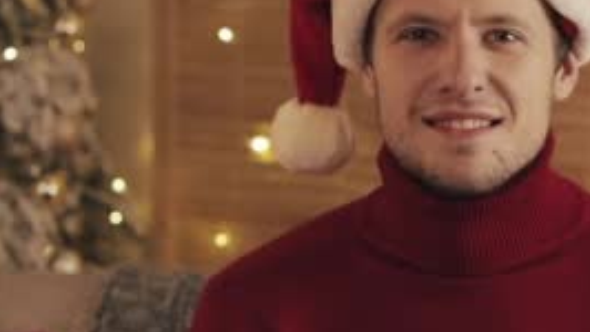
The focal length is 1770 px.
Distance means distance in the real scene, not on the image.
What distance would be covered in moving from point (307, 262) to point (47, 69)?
2103mm

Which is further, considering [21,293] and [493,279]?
[21,293]

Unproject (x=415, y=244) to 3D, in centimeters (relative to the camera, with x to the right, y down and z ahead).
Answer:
(12, 8, 169)

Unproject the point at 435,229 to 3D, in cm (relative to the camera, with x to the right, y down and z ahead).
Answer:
(13, 6, 167)

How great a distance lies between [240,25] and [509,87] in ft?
8.55

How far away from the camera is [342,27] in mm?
1758

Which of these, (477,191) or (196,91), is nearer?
(477,191)

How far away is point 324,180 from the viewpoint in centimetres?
411

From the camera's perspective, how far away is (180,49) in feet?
14.2

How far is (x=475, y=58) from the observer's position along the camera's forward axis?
1629 millimetres

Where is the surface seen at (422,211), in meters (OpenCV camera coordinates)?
(0.12, 0.04, 1.68)

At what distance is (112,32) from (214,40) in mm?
394

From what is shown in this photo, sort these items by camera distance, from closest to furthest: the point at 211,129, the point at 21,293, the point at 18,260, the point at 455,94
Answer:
1. the point at 455,94
2. the point at 21,293
3. the point at 18,260
4. the point at 211,129

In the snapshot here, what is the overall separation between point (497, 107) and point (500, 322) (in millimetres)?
200

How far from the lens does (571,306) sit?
1657 millimetres

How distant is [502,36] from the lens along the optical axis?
65.8 inches

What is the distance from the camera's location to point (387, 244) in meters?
1.72

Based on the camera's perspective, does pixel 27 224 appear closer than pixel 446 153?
No

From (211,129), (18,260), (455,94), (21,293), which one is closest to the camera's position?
(455,94)

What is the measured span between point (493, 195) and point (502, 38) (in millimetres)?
149

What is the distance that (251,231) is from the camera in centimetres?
427

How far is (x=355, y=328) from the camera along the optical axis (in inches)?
66.6

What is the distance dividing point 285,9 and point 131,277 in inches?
80.4
